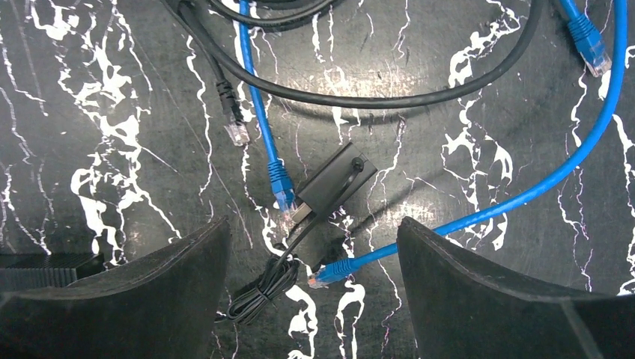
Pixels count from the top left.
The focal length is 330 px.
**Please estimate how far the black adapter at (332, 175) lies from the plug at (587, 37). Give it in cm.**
19.5 cm

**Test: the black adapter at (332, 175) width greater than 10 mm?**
Yep

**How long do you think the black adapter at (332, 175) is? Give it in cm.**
6.4 cm

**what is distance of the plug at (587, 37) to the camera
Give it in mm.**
215 mm

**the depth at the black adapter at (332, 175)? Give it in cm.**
20.5 cm

